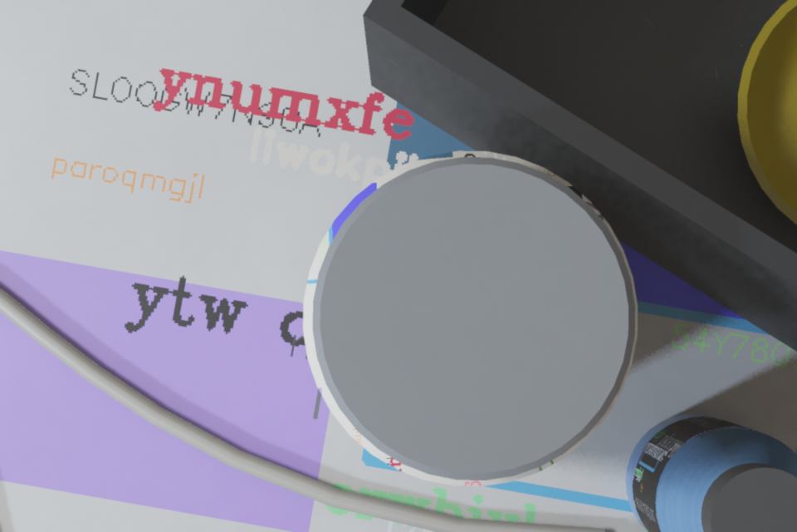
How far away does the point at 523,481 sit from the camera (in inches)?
19.89

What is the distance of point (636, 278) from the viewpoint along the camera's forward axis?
50.8 cm

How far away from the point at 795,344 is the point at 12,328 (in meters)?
0.265

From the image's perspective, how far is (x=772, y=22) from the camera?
485 millimetres

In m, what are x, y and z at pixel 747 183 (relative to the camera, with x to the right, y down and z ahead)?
(0.119, -0.028, 0.506)

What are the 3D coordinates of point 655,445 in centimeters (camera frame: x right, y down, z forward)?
(8.3, 5.8, 47.8)

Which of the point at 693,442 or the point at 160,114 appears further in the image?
the point at 160,114

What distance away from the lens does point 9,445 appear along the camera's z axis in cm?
50.6

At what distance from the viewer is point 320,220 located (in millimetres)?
508

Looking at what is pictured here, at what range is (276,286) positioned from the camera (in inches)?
19.98

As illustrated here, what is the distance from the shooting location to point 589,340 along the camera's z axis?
1.202ft

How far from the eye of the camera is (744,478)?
407 mm

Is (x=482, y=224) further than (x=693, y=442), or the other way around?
(x=693, y=442)

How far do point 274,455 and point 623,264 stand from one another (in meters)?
0.181

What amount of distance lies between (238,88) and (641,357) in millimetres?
166

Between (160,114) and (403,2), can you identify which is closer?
(403,2)

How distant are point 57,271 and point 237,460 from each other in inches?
3.53

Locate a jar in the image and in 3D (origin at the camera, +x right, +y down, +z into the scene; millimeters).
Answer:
(470, 318), at (18, 13, 366)
